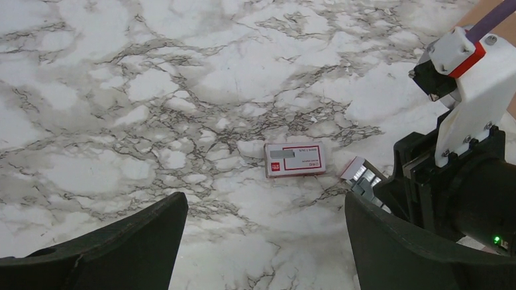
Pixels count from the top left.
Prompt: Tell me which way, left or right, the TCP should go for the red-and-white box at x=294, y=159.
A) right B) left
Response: A)

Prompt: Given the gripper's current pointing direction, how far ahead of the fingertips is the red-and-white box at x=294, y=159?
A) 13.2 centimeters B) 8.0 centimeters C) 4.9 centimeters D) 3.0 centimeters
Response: A)

